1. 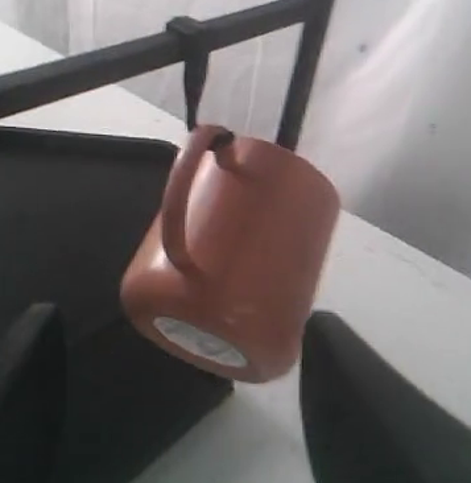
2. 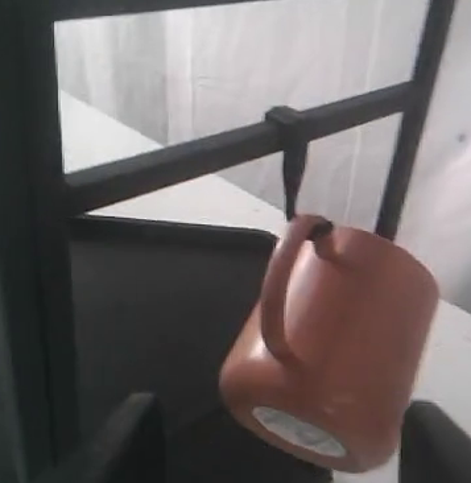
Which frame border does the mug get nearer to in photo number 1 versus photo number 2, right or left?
left
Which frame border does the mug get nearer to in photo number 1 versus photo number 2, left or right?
left
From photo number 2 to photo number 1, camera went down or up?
down
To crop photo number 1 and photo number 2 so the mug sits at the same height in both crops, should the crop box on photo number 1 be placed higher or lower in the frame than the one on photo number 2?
higher
